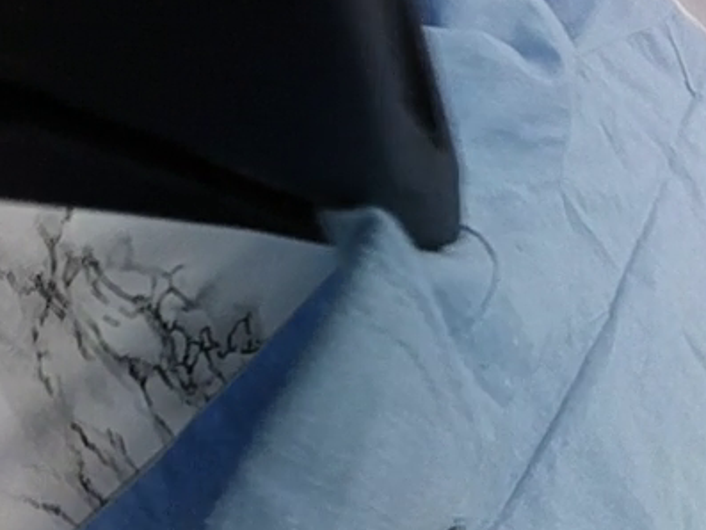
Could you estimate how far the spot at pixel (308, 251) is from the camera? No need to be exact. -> 192 mm
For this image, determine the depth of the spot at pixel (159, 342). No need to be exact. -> 161 mm
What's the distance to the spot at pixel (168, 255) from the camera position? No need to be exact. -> 173 mm
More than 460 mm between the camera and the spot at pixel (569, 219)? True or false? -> False
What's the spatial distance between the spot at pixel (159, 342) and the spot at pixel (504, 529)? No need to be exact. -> 117 mm
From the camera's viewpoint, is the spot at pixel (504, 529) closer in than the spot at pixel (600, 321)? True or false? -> True
